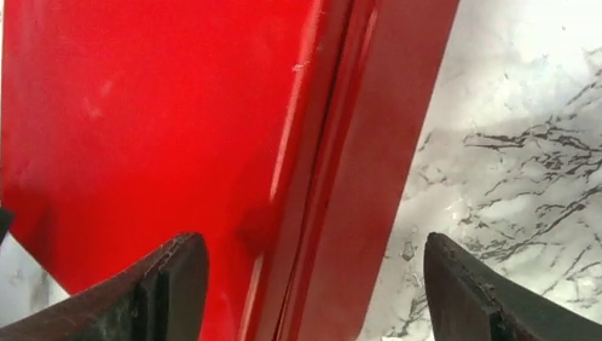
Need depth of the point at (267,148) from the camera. The camera is 5.8 inches from the point at (267,148).
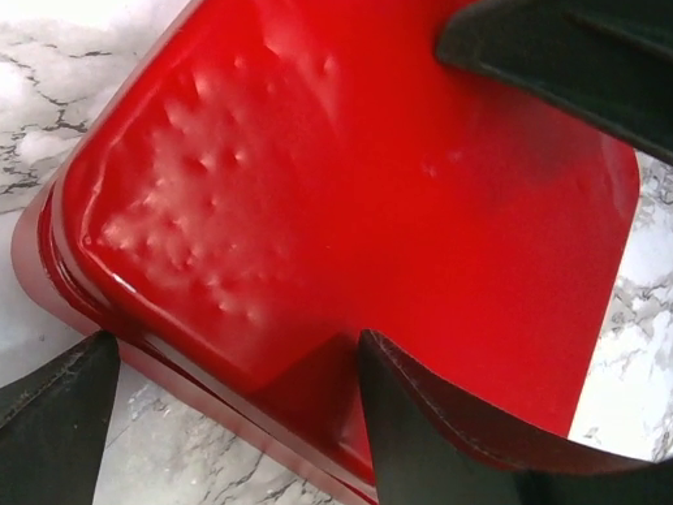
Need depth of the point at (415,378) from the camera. The camera is 4.3 inches from the point at (415,378).
